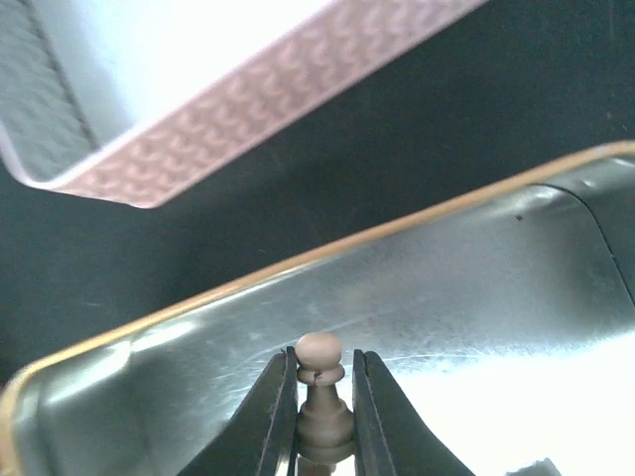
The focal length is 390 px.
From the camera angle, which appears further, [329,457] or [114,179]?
[114,179]

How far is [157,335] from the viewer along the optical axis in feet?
0.507

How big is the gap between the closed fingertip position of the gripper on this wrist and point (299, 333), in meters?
0.049

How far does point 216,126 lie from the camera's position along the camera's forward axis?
12.4 centimetres

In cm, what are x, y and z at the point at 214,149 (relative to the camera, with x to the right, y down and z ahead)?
(-3.5, -3.2, 13.8)

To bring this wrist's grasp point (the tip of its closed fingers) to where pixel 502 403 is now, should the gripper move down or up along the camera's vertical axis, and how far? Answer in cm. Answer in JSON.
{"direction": "down", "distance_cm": 2.2}

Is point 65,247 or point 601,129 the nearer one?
point 601,129

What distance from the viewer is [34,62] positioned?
0.152 m

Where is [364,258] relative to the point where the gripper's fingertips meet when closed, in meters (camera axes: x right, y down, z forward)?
(0.015, -0.026, 0.044)

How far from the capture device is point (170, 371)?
15.3 centimetres

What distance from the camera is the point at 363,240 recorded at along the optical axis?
0.140 metres

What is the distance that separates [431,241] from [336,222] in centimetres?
3.4

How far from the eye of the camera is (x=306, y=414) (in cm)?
8.6

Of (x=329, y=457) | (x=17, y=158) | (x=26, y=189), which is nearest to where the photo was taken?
(x=329, y=457)

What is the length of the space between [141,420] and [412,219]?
0.437 ft

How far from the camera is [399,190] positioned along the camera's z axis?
0.461 ft

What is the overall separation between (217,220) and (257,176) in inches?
0.94

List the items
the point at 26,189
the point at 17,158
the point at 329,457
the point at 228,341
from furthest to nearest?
the point at 26,189 > the point at 228,341 > the point at 17,158 > the point at 329,457

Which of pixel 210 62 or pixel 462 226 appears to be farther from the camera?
pixel 210 62

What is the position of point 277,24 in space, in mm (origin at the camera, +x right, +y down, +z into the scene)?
(-14, -84, 151)

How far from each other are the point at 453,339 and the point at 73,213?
16.3 cm

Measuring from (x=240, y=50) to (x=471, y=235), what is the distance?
11.3 cm

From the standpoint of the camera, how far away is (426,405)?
134 mm

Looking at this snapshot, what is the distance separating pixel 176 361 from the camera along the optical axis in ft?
0.501

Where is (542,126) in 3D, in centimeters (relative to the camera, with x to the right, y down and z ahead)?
(7.8, -3.9, 13.1)

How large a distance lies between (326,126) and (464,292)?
7.8cm

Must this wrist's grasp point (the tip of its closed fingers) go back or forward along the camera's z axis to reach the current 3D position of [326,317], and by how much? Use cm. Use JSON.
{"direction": "forward", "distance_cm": 4.6}
